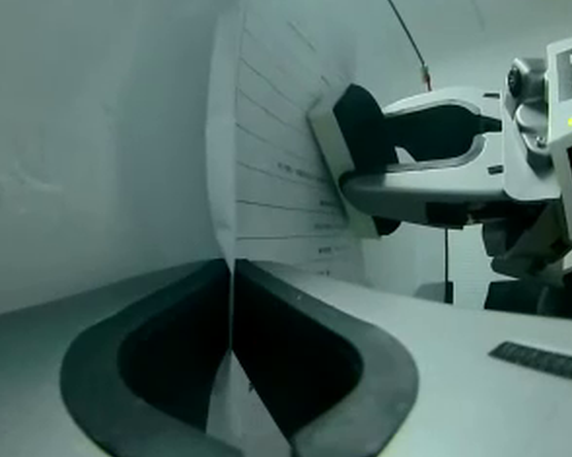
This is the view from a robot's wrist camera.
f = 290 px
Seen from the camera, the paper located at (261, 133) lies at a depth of 5.9 inches.
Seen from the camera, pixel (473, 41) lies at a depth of 69.4 inches.
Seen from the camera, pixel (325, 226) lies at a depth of 7.9 inches.
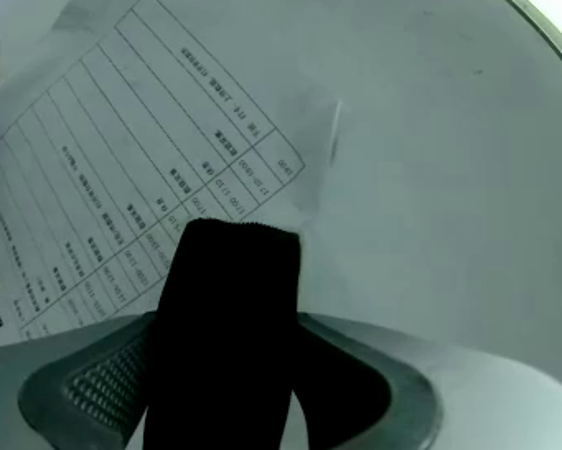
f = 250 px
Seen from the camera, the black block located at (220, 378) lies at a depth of 3.7 inches.
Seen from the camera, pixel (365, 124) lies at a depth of 5.5 inches.
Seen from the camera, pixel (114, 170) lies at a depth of 4.6 inches.
